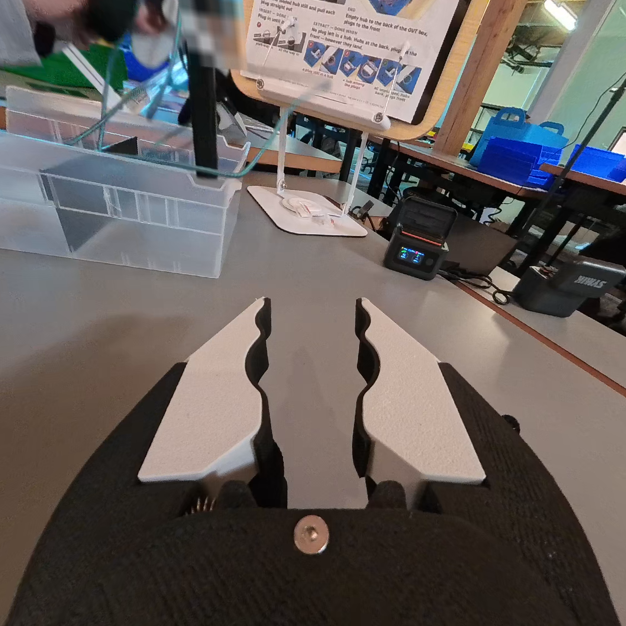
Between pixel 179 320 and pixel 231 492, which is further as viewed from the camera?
pixel 179 320

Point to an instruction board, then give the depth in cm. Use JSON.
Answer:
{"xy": [343, 35], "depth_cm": 43.4}

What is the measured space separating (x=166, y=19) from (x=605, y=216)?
1.664m

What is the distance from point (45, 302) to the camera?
0.766ft

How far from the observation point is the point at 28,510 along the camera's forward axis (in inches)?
5.07

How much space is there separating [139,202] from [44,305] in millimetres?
110

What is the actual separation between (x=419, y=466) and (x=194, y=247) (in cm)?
28.1

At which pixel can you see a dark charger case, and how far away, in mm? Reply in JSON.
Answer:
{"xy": [416, 248], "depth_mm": 408}

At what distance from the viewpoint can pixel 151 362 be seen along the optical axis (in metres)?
0.208

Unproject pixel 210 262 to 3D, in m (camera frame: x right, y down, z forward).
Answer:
(-0.101, -0.049, 0.301)

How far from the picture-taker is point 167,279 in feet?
0.965

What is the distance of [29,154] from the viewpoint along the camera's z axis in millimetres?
234

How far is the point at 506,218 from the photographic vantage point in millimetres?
3036

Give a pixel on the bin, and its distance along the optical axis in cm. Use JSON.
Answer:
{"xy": [131, 232], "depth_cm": 27.8}

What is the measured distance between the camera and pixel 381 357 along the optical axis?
0.095 meters

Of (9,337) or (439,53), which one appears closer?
(9,337)

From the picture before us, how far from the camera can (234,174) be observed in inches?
11.78

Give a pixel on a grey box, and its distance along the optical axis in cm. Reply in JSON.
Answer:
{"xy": [567, 286], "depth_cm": 38.0}

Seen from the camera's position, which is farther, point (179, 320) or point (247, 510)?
point (179, 320)

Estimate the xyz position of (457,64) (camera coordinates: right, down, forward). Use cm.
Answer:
(18.7, -32.0, 40.3)

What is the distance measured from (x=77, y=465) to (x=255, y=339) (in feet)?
0.415

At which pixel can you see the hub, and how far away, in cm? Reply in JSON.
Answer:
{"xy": [204, 124], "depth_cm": 27.3}
